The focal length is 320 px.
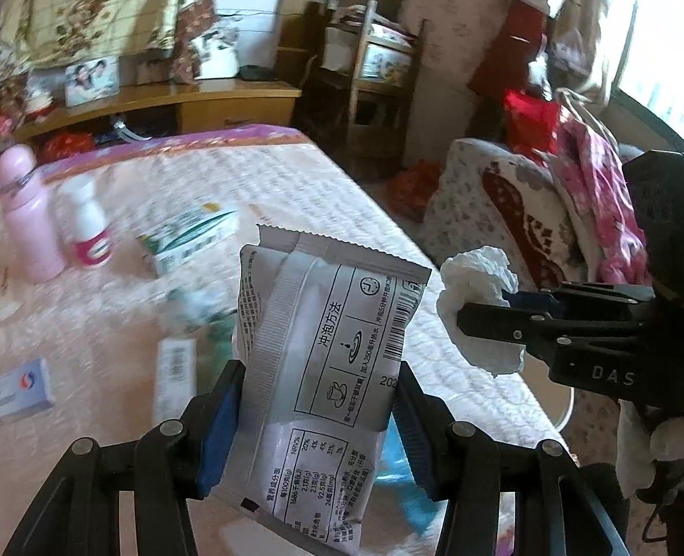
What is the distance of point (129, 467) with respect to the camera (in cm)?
5.6

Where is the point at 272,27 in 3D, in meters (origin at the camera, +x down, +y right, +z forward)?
(-1.302, -0.322, 1.227)

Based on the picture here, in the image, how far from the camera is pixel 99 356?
22.7 centimetres

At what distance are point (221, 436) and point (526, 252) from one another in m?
0.879

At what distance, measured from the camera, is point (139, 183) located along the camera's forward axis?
433 millimetres

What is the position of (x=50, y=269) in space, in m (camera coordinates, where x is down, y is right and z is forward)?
(-0.016, -0.342, 0.255)

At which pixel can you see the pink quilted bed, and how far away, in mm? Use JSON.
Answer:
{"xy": [115, 306], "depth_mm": 270}

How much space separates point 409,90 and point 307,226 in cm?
134.2

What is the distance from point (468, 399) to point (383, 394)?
0.244 m

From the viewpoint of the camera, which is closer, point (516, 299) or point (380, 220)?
point (516, 299)

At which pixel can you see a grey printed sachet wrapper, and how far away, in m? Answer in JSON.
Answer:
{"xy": [315, 367], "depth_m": 0.101}

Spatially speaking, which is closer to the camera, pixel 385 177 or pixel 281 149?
pixel 281 149

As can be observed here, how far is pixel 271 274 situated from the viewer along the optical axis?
11.5cm

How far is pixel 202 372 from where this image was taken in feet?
0.704

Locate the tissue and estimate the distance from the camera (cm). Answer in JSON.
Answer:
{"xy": [474, 285], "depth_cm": 15.2}

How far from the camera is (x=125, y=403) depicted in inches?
8.16

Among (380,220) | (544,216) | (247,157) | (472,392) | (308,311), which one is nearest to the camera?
(308,311)

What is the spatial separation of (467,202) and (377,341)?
96.3 cm

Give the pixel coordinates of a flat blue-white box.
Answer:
(8, 393)

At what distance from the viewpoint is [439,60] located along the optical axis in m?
1.322

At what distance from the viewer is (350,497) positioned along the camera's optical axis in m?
0.092
